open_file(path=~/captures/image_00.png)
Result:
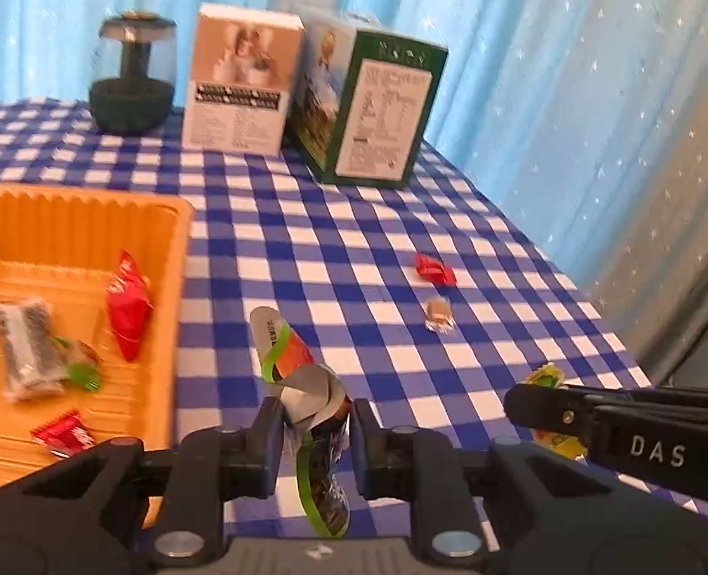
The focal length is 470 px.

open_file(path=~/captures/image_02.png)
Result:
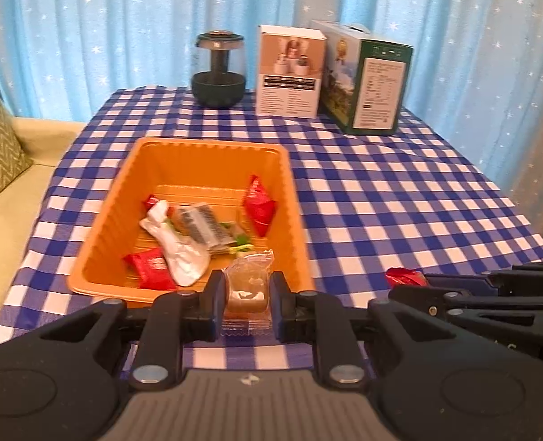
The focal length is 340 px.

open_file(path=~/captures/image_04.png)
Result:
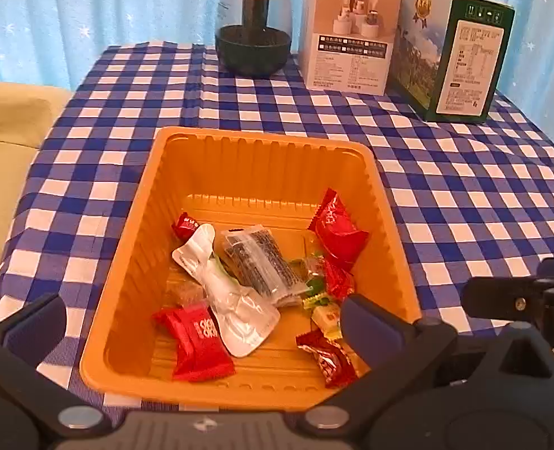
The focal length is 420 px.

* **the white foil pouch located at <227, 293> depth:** 32 cm.
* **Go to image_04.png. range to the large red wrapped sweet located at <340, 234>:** 36 cm.
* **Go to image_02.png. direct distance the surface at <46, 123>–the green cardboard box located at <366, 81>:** 107 cm.
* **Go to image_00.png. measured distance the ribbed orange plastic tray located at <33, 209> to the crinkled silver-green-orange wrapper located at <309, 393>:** 32 cm.
